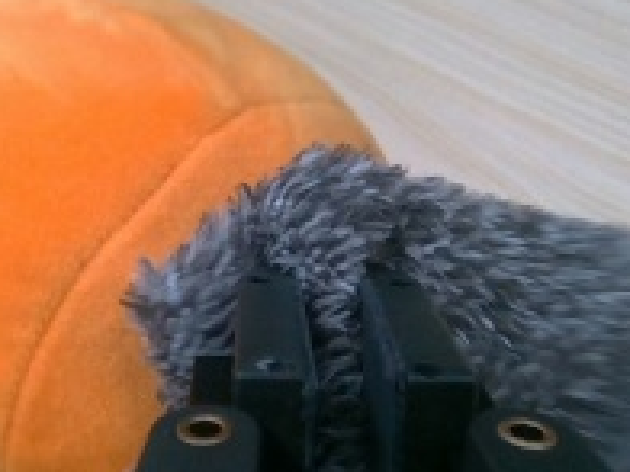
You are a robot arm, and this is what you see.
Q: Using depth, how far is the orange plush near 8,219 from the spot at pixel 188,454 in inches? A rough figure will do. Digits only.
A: 3
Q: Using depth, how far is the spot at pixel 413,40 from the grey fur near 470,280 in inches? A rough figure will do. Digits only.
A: 7
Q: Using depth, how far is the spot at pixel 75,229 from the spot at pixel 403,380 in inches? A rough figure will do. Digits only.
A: 3
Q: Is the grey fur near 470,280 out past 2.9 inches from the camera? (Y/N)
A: Y
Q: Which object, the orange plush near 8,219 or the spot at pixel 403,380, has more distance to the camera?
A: orange plush near 8,219
